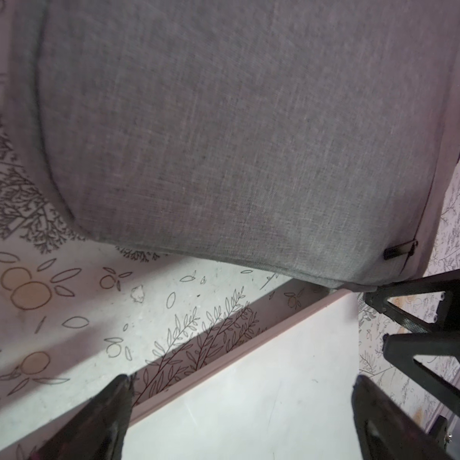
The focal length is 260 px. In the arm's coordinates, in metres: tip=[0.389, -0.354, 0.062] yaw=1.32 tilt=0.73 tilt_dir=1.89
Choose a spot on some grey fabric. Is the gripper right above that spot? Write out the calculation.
Grey fabric: at (247, 133)
Spot straight below the gripper: (194, 333)
Error right in the picture: about 0.009 m
Error up in the picture: about 0.087 m
Picture right, in the arm's axes = (cos(yaw), sin(yaw)) = (cos(1.32), sin(1.32)) = (0.248, 0.969)
Picture up, in the arm's axes = (-sin(yaw), cos(yaw)) = (-0.969, 0.248)
Move = error right * picture right + error up * picture up = 0.009 * (0.248, 0.969) + 0.087 * (-0.969, 0.248) = (-0.082, 0.030) m
Target = tip + move = (0.389, -0.354) + (-0.082, 0.030) = (0.307, -0.324) m
Length of the move = sqrt((-0.082)^2 + 0.030^2) = 0.087 m
Lined up (within 0.02 m)? 0.087 >= 0.02, so no
